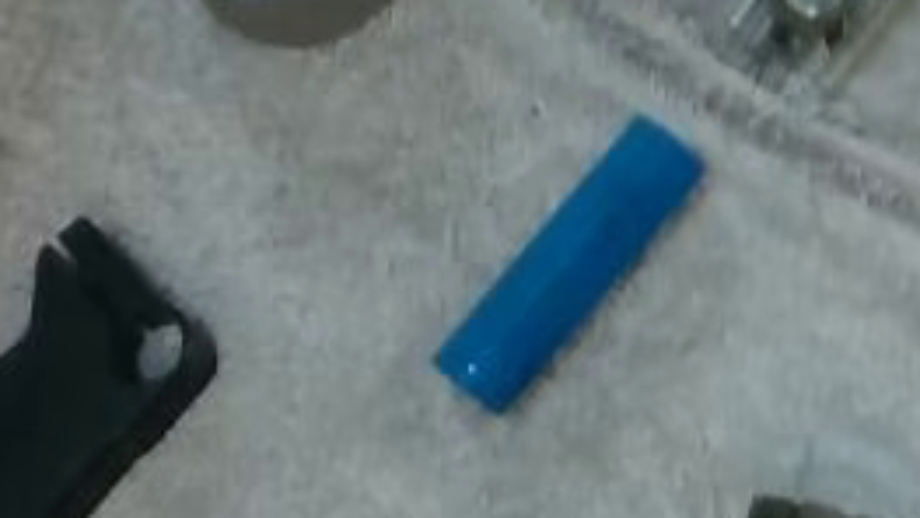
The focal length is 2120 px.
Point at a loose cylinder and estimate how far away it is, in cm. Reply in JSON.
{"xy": [571, 264], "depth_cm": 41.6}
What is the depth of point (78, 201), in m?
0.441
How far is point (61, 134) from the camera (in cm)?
44.4
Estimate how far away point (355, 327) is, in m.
0.432
